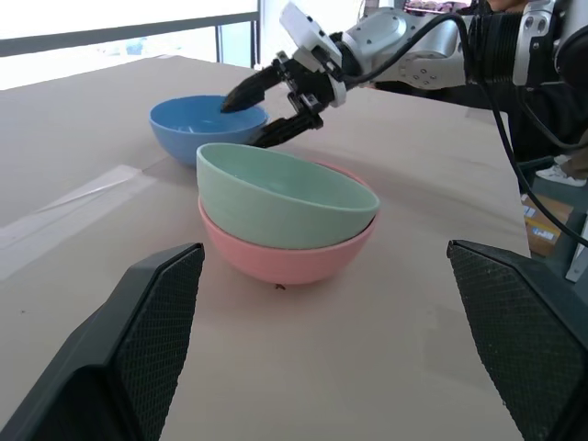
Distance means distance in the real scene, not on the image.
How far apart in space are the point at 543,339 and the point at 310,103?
317 mm

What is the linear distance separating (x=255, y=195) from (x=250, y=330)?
92mm

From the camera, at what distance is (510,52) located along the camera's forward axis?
304mm

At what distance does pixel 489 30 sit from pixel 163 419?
366 mm

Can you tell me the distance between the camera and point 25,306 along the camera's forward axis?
24.8cm

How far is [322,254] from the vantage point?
0.756ft

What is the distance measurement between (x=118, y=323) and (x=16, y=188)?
1.291 feet

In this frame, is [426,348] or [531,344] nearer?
[531,344]

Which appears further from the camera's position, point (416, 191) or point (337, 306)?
point (416, 191)

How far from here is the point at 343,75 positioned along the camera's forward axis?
13.02 inches

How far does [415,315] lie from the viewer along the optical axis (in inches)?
10.23

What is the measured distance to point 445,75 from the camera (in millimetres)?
338

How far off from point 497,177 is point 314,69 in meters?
0.281

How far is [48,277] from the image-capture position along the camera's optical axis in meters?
0.271

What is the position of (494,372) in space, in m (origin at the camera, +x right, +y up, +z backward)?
(0.045, -0.034, -0.080)

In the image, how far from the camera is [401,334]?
0.807 feet

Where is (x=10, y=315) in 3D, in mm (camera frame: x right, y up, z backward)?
(-191, -63, -241)

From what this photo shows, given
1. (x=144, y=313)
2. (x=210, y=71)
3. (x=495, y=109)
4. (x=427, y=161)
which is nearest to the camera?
(x=144, y=313)

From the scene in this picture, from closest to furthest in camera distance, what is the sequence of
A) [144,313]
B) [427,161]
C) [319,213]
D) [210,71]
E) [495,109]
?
[144,313], [319,213], [495,109], [427,161], [210,71]

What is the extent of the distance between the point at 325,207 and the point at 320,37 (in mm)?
174

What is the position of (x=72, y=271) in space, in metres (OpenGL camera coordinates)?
(-0.171, -0.038, -0.277)

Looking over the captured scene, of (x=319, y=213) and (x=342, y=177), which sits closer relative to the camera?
(x=319, y=213)

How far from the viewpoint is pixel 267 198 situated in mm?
209
